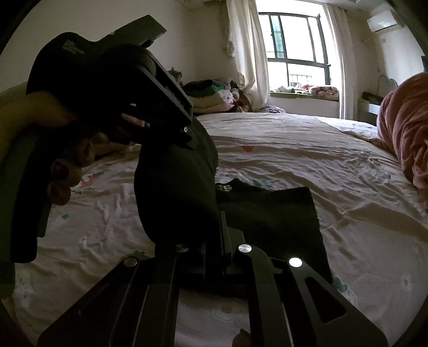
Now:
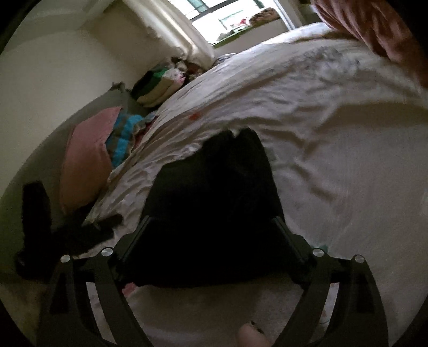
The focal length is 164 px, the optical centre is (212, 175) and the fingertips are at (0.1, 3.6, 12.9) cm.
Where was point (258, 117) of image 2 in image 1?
[310, 182]
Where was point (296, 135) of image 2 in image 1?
[337, 210]
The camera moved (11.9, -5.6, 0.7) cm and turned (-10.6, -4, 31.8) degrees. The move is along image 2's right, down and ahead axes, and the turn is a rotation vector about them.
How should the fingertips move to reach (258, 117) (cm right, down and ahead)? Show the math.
In image 1: (310, 182)
Lens distortion: too large to triangulate
Depth ≈ 29.4 cm
Right of the camera ≈ 8.9 cm
Down from the camera ≈ -11.1 cm
Offset = (right, down, depth) - fingertips = (8.9, -11.1, 29.4) - (0.1, 3.6, 12.9) = (8.8, -14.7, 16.5) cm
Between the fingers? no
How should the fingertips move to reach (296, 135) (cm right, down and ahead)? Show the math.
In image 1: (337, 210)
Lens distortion: too large to triangulate
Depth ≈ 21.6 cm
Right of the camera ≈ 12.4 cm
Down from the camera ≈ -5.9 cm
Offset = (right, down, depth) - fingertips = (12.4, -5.9, 21.6) - (0.1, 3.6, 12.9) = (12.3, -9.5, 8.7) cm
Between the fingers? no
